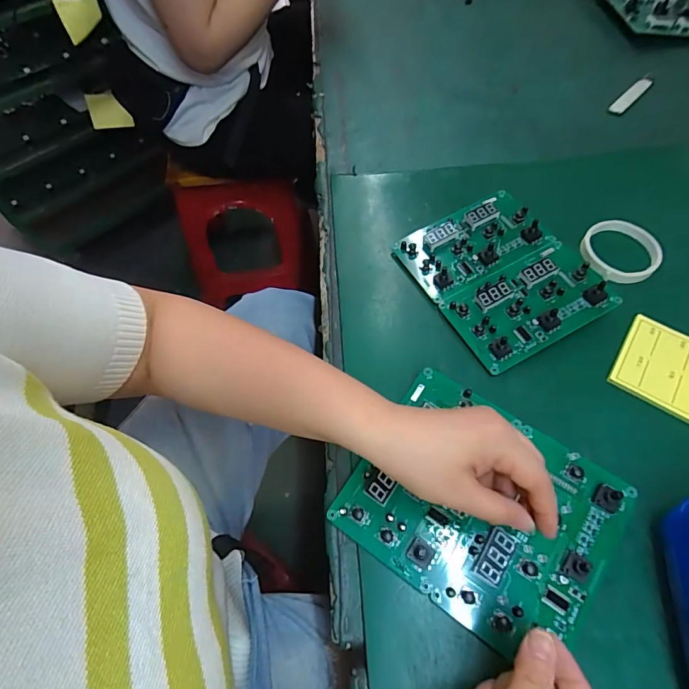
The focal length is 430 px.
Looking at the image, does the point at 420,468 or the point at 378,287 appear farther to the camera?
the point at 378,287

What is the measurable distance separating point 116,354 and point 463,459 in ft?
0.780

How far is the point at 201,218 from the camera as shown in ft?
3.496

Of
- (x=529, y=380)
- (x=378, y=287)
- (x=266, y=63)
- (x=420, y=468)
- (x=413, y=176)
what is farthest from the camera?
(x=266, y=63)

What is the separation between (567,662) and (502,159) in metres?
0.604

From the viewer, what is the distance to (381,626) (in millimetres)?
334

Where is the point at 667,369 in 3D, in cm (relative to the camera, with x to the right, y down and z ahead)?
(33.3, 2.6, 44.1)

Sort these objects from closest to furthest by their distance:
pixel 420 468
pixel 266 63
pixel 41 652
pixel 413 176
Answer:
1. pixel 41 652
2. pixel 420 468
3. pixel 413 176
4. pixel 266 63

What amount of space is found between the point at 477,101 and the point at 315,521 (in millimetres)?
951

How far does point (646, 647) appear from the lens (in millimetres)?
323

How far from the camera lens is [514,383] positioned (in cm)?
43.4

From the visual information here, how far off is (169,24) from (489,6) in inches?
26.27

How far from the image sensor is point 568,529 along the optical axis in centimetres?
34.7

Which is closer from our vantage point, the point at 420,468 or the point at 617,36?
the point at 420,468

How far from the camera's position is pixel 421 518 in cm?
35.6

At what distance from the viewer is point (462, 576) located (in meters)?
0.338

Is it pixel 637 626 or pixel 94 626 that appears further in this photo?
pixel 637 626

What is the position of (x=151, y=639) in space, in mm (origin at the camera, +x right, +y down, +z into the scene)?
(-91, 139, 201)

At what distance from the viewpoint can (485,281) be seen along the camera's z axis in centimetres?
48.5

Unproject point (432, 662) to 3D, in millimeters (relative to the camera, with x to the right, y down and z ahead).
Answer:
(66, 239, 321)

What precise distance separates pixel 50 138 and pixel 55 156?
0.123m

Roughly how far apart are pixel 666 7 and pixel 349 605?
3.900ft

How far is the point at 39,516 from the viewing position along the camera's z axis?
181mm
